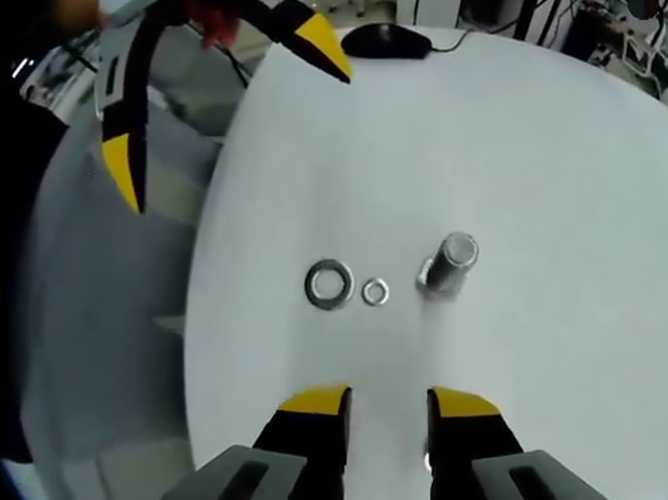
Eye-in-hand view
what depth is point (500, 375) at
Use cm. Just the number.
15
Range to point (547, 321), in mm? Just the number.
154
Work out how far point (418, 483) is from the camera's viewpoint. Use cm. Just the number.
14
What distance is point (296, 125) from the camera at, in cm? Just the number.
26
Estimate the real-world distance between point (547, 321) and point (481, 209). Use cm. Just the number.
10
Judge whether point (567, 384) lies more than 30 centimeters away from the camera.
nope
